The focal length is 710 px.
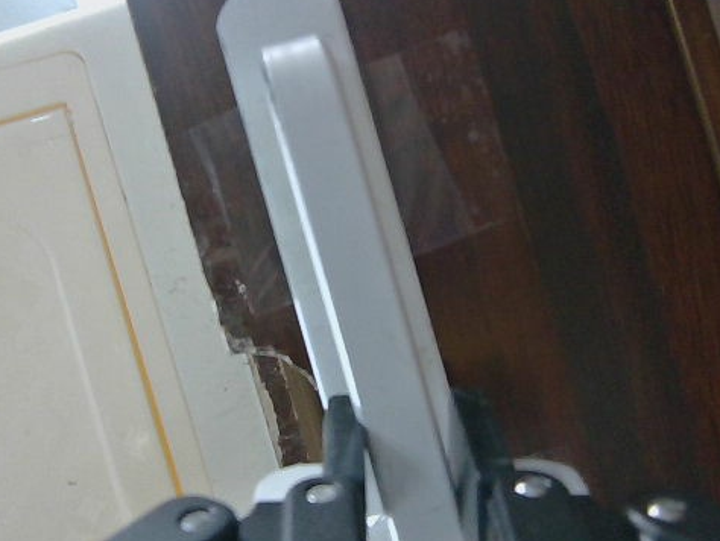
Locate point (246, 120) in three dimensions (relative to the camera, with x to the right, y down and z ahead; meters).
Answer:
(-0.025, -0.033, 0.157)

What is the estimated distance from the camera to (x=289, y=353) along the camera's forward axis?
0.257 metres

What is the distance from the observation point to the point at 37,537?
0.275 metres

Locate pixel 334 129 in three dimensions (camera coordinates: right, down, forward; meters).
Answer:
(-0.005, -0.028, 0.140)

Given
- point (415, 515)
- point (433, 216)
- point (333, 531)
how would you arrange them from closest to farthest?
point (333, 531) < point (415, 515) < point (433, 216)

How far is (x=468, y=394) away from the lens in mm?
152

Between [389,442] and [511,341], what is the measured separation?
13.9 cm

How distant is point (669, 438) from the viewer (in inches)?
10.67

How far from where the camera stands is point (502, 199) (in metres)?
0.267

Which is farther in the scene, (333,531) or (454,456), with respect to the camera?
(454,456)

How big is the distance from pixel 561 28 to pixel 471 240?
8.8 cm

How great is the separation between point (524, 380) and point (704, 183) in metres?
0.101

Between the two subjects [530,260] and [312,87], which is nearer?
[312,87]

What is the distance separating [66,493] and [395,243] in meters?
0.196

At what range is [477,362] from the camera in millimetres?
268

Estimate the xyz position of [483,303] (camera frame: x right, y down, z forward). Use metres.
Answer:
(0.046, 0.012, 0.267)

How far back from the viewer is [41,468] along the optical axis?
0.898 feet

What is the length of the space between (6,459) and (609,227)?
24.6 cm

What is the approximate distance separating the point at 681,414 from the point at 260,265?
0.168 m

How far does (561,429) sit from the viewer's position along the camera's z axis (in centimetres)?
27.0

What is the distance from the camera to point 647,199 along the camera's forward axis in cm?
26.8

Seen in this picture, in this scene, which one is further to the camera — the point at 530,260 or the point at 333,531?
the point at 530,260

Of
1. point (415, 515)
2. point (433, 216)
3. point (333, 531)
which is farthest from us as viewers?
point (433, 216)
